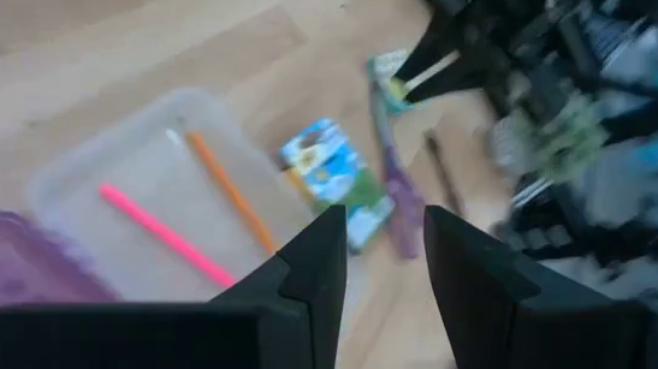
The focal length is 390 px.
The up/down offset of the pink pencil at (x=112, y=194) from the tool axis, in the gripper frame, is 5.5cm down.
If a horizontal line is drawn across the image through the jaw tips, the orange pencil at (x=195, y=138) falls above it.
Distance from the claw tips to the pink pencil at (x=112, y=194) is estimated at 22.1cm.
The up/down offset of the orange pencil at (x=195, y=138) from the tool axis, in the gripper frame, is 3.7cm down.
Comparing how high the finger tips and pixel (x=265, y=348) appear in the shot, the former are higher.
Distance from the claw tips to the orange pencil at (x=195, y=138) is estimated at 24.2cm.
